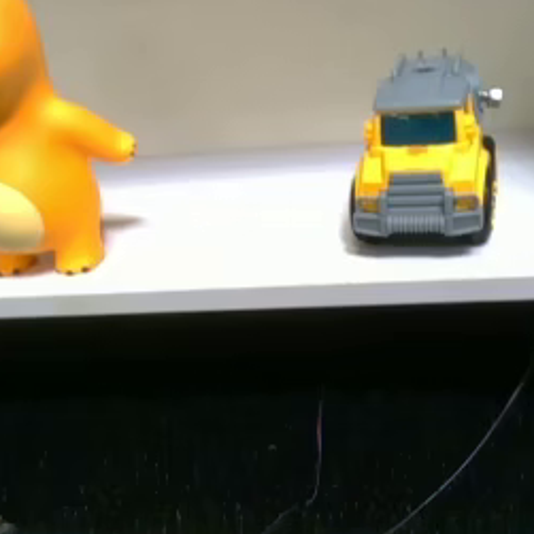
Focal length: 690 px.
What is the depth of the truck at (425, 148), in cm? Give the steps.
Physical size ≈ 8.4 cm
Edges: (419, 241), (433, 52)
Size in pixels = √((433 - 419)² + (241 - 52)²) = 190 px
Distance = focal length · physical size / size in pixels = 690 · 8.4 / 190 = 30.5 cm
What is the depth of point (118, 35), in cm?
43.9
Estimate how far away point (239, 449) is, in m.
0.364
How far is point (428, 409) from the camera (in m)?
0.374
